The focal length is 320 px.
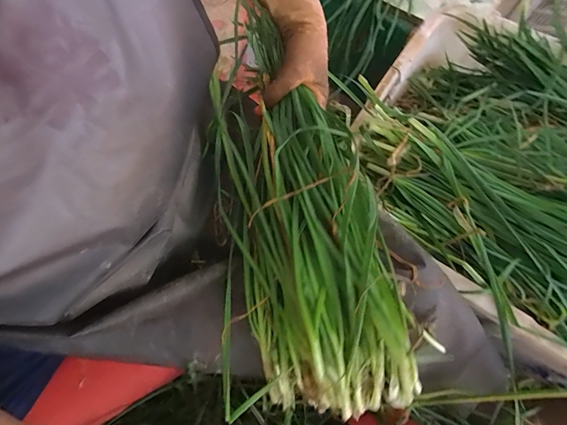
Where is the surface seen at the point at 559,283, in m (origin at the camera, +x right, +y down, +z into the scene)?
(0.343, 0.088, 0.405)

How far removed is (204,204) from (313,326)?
194mm

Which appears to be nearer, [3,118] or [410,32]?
[3,118]

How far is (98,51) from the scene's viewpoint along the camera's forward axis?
185 mm

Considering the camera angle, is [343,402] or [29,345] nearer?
[343,402]

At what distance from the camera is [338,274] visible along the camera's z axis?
28.2 cm

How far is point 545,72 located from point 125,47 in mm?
669

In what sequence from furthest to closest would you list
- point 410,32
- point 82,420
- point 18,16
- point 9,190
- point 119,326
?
point 410,32
point 82,420
point 119,326
point 9,190
point 18,16

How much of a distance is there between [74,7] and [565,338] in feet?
1.823

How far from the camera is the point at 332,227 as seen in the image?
0.946 ft

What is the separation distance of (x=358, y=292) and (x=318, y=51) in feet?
0.892

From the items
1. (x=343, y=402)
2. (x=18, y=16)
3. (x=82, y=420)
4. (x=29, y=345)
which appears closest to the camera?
(x=18, y=16)

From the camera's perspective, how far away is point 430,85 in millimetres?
627

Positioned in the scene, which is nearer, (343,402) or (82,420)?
(343,402)

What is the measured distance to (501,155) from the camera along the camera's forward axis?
1.599 feet

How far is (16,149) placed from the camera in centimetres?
17.4

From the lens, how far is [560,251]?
0.422 meters

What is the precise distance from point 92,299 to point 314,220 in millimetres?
221

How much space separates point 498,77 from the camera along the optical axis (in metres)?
0.596

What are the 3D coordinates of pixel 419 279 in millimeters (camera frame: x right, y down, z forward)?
(134, 66, 318)

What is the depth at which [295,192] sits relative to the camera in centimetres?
30.1

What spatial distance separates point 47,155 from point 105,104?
0.047 meters

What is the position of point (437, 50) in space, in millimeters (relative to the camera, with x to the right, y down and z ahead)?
(308, -325, 638)
